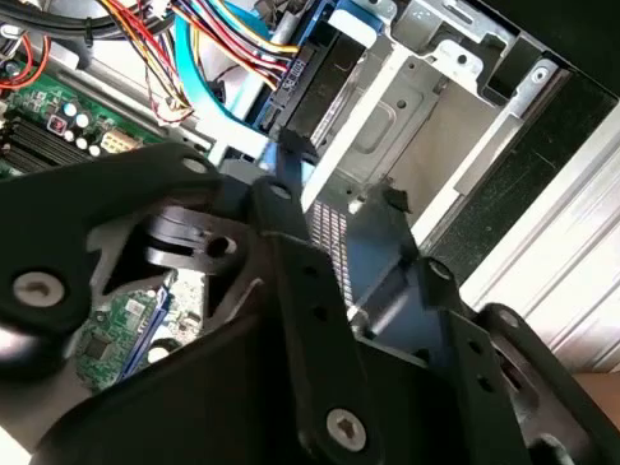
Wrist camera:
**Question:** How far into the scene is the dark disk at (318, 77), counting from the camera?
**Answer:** approx. 17.9 centimeters

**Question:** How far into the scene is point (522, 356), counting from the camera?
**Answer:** approx. 10.9 centimeters

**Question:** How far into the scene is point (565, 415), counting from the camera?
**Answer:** approx. 9.7 centimeters

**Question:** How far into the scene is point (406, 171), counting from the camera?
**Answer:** approx. 31.2 centimeters

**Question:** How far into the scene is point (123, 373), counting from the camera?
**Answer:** approx. 41.7 centimeters

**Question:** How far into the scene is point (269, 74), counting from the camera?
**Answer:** approx. 17.5 centimeters

